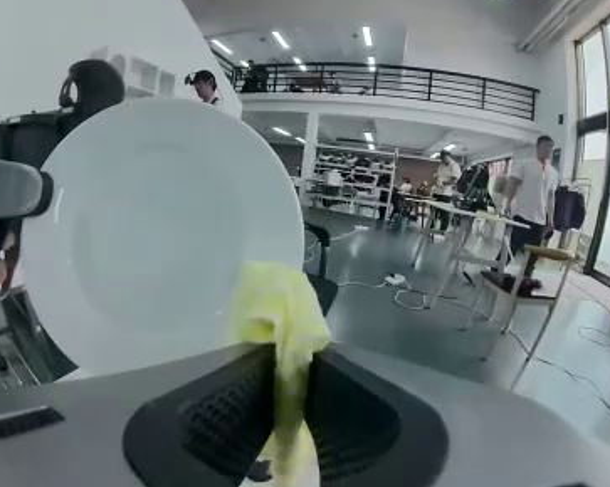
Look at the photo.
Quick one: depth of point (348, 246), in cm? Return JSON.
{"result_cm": 324.7}
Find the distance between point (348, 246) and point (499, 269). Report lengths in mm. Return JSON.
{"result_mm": 1871}
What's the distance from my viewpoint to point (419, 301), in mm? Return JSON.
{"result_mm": 1909}
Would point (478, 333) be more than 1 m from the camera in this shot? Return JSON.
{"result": true}
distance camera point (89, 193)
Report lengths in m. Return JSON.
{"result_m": 0.105}
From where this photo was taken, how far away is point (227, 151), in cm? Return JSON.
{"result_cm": 11.9}
